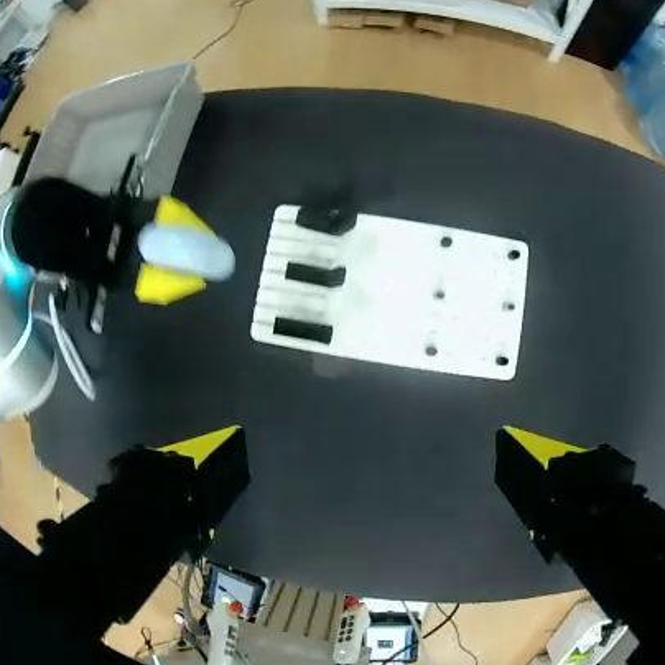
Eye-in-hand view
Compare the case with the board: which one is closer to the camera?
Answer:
The case, by the look of it.
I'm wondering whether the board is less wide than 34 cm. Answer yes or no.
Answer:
Yes.
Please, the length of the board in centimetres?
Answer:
Looks like 29.5 cm.
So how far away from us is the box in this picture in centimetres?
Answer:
Roughly 40.2 cm from the viewpoint.
